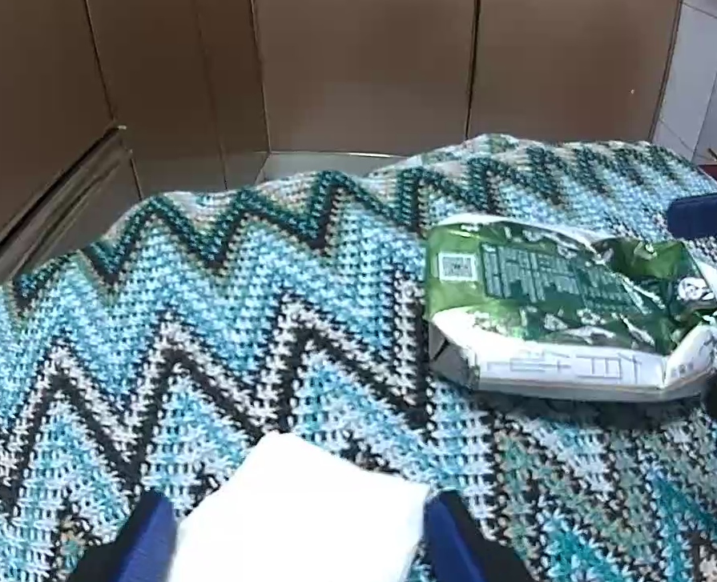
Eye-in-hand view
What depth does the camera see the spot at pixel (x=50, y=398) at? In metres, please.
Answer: Looks like 0.140 metres.
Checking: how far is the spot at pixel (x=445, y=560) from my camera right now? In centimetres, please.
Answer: Approximately 9.4 centimetres.
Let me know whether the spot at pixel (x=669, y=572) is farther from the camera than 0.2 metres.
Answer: No
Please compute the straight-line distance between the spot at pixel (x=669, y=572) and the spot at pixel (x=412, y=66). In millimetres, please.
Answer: Approximately 1024 millimetres.
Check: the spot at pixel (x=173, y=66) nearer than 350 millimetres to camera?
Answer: No
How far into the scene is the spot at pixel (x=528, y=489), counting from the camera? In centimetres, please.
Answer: Close to 12.7 centimetres.
